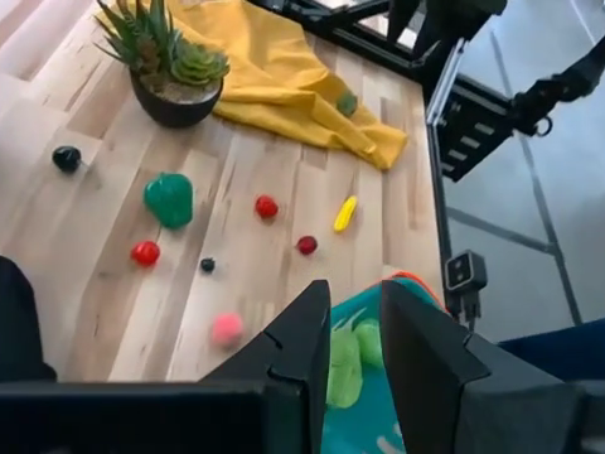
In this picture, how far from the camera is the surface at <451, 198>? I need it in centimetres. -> Close to 204.9 centimetres.
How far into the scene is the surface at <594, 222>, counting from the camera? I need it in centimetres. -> About 251.0 centimetres.
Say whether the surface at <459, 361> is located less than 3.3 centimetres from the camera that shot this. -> No
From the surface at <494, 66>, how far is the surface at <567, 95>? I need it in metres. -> Around 2.705 metres.
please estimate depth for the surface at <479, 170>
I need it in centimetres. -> Roughly 228.6 centimetres from the viewpoint.
